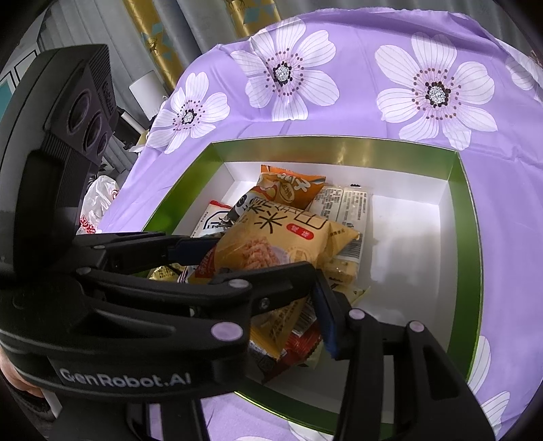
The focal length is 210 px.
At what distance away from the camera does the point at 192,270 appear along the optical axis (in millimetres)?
151

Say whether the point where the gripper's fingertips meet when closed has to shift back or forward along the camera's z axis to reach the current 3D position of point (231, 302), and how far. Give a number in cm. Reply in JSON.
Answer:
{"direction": "back", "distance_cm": 7.0}

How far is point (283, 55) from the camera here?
0.31 metres

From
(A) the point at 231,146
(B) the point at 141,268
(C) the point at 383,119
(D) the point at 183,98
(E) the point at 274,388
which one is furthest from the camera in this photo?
(D) the point at 183,98

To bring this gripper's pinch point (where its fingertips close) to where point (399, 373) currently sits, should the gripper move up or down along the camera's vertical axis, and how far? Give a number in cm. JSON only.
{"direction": "down", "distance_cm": 1.8}

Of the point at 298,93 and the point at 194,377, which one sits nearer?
the point at 194,377

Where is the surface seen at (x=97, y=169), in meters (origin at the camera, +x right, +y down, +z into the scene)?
(-0.104, -0.031, 0.088)

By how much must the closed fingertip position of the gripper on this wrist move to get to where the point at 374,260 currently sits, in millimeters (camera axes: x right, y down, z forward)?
(86, -4, 32)

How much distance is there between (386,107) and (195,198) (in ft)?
1.12

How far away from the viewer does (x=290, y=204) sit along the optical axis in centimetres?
19.1

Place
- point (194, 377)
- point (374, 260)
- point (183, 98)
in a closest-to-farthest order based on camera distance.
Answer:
point (194, 377) < point (374, 260) < point (183, 98)

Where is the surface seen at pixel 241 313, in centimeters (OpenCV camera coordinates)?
(-0.9, 2.7, 5.6)

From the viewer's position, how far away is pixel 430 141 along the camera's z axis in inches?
8.26

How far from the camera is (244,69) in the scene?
33.3 cm

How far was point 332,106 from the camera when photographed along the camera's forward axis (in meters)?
0.34

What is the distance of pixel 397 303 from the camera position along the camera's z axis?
0.435 ft

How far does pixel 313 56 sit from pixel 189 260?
393 mm

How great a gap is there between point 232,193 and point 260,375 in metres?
0.22

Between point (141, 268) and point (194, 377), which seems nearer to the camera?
point (194, 377)

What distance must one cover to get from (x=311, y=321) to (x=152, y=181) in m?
0.41

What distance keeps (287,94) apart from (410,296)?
1.310 feet

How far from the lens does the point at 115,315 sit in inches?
1.41

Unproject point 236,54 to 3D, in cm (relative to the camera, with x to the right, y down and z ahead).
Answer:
(-7.2, -33.1, 30.9)

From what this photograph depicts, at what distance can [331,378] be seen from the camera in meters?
0.12

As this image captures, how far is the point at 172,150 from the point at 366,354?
51.8cm

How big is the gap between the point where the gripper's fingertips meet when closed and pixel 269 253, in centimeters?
2.6

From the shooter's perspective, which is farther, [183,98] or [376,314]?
[183,98]
